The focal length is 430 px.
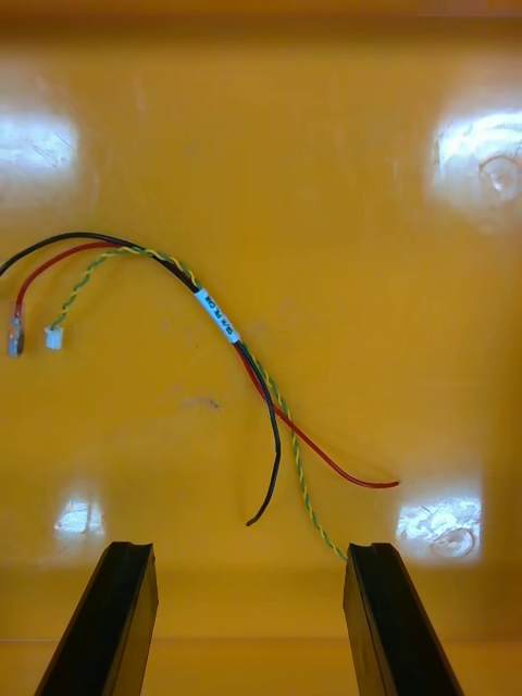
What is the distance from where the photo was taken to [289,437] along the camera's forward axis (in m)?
0.183

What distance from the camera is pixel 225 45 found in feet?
0.485

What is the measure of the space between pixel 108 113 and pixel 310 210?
0.081 metres

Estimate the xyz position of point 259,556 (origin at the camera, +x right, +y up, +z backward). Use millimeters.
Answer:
(4, -97, -198)

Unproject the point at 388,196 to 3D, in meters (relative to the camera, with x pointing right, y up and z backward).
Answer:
(0.051, 0.057, -0.160)

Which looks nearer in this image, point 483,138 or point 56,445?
point 483,138

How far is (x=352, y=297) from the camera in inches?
6.67

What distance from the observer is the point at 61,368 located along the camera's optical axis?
17.5 cm

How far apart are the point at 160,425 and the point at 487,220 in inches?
6.05

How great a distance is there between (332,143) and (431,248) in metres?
0.055

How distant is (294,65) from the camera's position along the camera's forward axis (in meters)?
0.150

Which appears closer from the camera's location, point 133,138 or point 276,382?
point 133,138

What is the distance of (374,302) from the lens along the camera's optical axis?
0.558 ft

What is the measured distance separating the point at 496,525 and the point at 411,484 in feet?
0.154

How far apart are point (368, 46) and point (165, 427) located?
0.163 meters

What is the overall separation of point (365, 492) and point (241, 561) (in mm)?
66

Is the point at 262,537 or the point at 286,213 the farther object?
the point at 262,537

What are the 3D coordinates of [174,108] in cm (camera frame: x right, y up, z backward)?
(-2.8, 8.6, -15.2)

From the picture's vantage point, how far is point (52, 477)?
0.187 metres

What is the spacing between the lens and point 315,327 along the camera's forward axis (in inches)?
6.77

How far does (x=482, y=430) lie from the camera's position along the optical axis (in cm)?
18.4
